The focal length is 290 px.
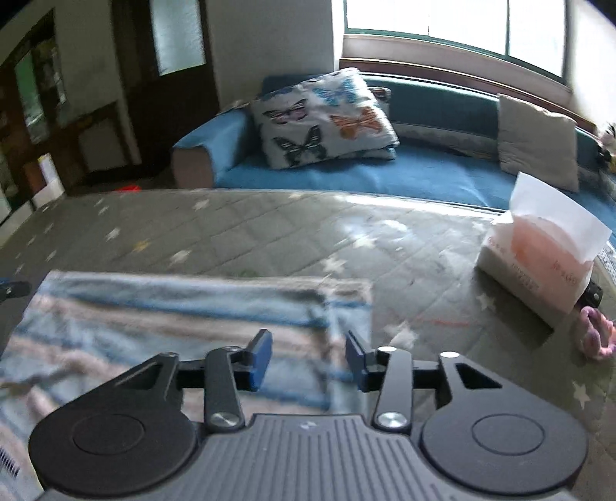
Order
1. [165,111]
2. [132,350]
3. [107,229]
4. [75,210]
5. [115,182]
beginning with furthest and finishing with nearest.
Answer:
1. [115,182]
2. [165,111]
3. [75,210]
4. [107,229]
5. [132,350]

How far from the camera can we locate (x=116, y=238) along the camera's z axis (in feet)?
1.130

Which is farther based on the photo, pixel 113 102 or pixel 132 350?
pixel 113 102

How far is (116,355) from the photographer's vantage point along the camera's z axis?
0.206 metres

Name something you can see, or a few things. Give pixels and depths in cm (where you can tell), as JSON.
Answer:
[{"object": "blue sofa", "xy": [385, 177], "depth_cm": 110.3}, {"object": "pink tissue pack", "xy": [538, 261], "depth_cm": 20.2}, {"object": "beige cushion", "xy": [537, 141], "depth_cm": 107.3}, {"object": "pink hair tie", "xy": [594, 333]}]

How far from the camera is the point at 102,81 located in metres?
1.469

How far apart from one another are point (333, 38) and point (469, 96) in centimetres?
82.8

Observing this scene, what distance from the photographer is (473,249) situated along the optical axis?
28.7cm

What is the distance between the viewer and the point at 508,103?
1071 millimetres

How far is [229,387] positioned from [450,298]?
0.230 m

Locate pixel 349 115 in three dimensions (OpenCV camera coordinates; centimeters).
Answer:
(18.1, -68.4, 116.2)

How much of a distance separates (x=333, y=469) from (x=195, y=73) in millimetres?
2218

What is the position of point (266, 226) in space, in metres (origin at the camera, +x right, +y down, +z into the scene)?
(-0.050, -0.048, 0.335)

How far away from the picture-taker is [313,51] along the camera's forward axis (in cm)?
131.3

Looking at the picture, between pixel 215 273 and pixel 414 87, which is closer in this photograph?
pixel 215 273

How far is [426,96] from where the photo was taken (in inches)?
48.66

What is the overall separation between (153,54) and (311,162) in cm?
174.9

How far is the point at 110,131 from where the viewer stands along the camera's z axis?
1.771 m
